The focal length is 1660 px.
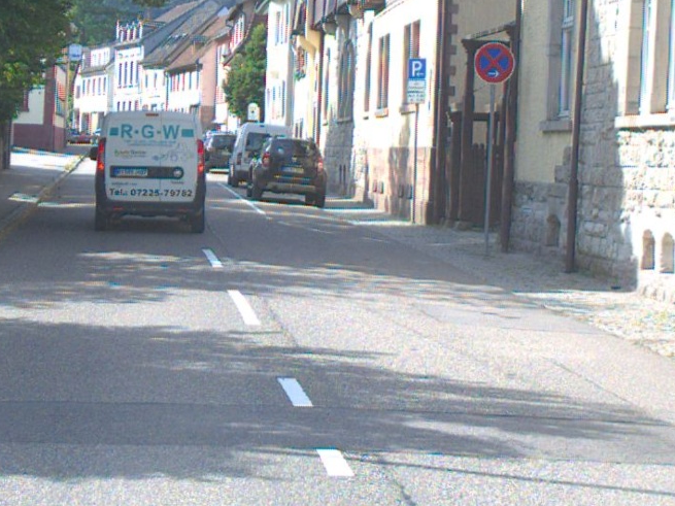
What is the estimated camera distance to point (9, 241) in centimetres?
2210

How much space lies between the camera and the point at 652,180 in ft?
63.2

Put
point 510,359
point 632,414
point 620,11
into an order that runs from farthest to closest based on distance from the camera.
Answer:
point 620,11, point 510,359, point 632,414

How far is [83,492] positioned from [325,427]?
2.02 m

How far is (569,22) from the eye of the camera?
23.9 meters

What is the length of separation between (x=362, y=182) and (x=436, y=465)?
126 feet

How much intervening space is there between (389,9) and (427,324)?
88.1ft

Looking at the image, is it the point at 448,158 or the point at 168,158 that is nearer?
the point at 168,158

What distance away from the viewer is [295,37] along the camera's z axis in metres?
68.0

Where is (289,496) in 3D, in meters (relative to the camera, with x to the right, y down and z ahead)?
(-0.21, 0.98, 7.10)

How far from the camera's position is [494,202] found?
3209 cm

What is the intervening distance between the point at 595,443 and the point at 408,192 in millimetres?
27195

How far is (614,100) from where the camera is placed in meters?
20.9

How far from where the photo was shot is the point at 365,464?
790 cm

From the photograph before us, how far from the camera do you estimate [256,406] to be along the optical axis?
30.8 feet

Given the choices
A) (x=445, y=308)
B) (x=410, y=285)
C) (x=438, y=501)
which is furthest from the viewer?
(x=410, y=285)

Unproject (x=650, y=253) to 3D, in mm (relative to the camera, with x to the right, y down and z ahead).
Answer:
(3587, -12, 19583)

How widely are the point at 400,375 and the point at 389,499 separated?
365 centimetres

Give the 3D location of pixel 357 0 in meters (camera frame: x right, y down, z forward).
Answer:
(0.56, -6.73, 46.49)

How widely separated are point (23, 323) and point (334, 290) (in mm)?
4486

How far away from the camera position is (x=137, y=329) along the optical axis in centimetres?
1270

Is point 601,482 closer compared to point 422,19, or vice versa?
point 601,482

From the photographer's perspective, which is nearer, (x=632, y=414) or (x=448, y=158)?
(x=632, y=414)
